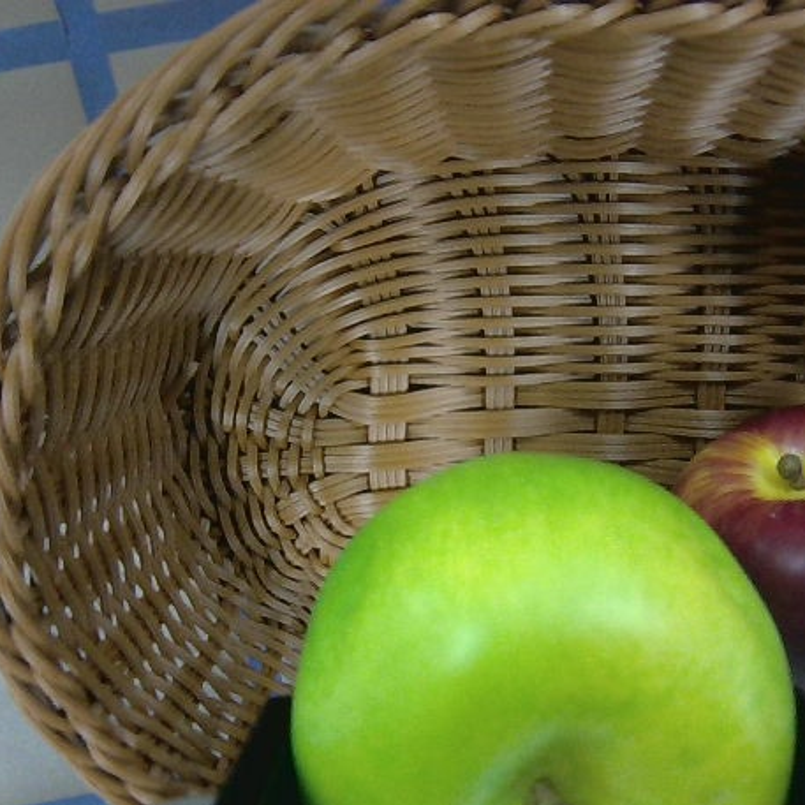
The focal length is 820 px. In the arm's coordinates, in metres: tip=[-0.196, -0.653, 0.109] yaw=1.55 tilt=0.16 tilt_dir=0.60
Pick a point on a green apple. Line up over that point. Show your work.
Green apple: at (543, 661)
Going straight down, the gripper lands at: (529, 720)
Offset right in the picture ≈ -0.002 m
Offset up in the picture ≈ 0.028 m
Picture right, in the arm's axes = (cos(yaw), sin(yaw)) = (cos(1.55), sin(1.55)) = (0.021, 1.000)
Picture up, in the arm's axes = (-sin(yaw), cos(yaw)) = (-1.000, 0.021)
Move = offset right × picture right + offset up × picture up = -0.002 × (0.021, 1.000) + 0.028 × (-1.000, 0.021) = (-0.028, -0.001) m
Goal = tip + move = (-0.196, -0.653) + (-0.028, -0.001) = (-0.224, -0.654) m
Length of the move = √((-0.028)² + (-0.001)²) = 0.028 m
Lined up to begin with (within 0.02 m)? 0.028 ≥ 0.02, so no
